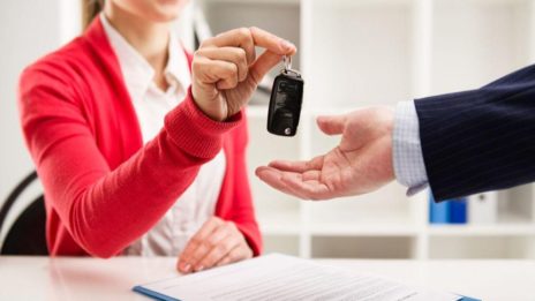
Prompt: Figure out the length of the car key.
Response: 9.3cm

Prompt: will need to grip the car key, how wide is it
Response: 3.7cm

Prompt: ok so the white blouse and the white shirt cuff, which one is further away from the camera in this shot
Response: the white blouse

Prompt: How far back from the lens is the car key?
Response: 99.2cm

